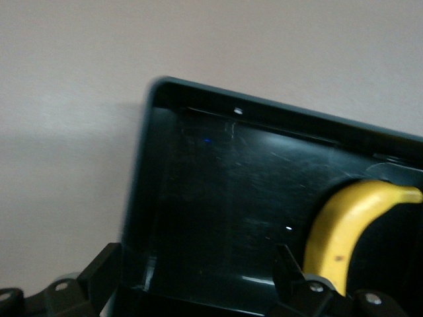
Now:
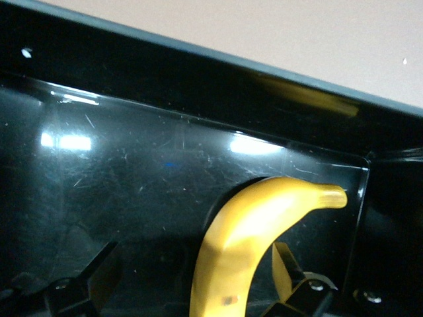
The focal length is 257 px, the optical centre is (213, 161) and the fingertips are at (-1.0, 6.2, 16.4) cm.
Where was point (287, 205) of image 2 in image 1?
[380, 200]
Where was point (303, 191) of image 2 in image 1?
[390, 191]
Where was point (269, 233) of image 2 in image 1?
[367, 218]
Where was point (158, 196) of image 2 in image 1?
[284, 190]
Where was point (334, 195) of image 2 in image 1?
[412, 194]
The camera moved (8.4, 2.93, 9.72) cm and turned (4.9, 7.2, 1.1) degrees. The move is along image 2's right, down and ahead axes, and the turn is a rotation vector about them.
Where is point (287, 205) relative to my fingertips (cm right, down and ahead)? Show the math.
In image 1: (380, 200)
Lens distortion: small
With the camera's turn undone = (380, 200) rotated by (-4.9, -7.2, -1.1) degrees = (340, 217)
Parallax in x = 340 - 287 = 53 px
Pixels from centre = 340 - 213 = 127 px
Depth = (focal length * move right - pixels from centre * move ahead) / parallax = (257 * 8.4 - 127 * 9.72) / 53 = (2158.8 - 1234.44) / 53 = 924.36 / 53 = 17.4 cm
Right of the camera = (x - centre x) * depth / focal length = (287 - 213) * 17.4 / 257 = 5.0 cm
Down from the camera = (y - centre y) * depth / focal length = (205 - 161) * 17.4 / 257 = 3.0 cm
From the fingertips = (right, down, depth) - fingertips = (5.0, 3.0, 17.4) - (-1.0, 6.2, 16.4) = (6.0, -3.2, 1.0) cm
Between the fingers? no
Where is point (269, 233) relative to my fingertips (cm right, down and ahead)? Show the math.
In image 1: (367, 218)
Lens distortion: small
With the camera's turn undone = (367, 218) rotated by (-4.9, -7.2, -1.1) degrees = (330, 235)
Parallax in x = 330 - 269 = 61 px
Pixels from centre = 330 - 213 = 117 px
Depth = (focal length * move right - pixels from centre * move ahead) / parallax = (257 * 8.4 - 117 * 9.72) / 61 = (2158.8 - 1137.24) / 61 = 1021.56 / 61 = 16.7 cm
Right of the camera = (x - centre x) * depth / focal length = (269 - 213) * 16.7 / 257 = 3.6 cm
Down from the camera = (y - centre y) * depth / focal length = (233 - 161) * 16.7 / 257 = 4.7 cm
From the fingertips = (right, down, depth) - fingertips = (3.6, 4.7, 16.7) - (-1.0, 6.2, 16.4) = (4.6, -1.5, 0.3) cm
Between the fingers? maybe
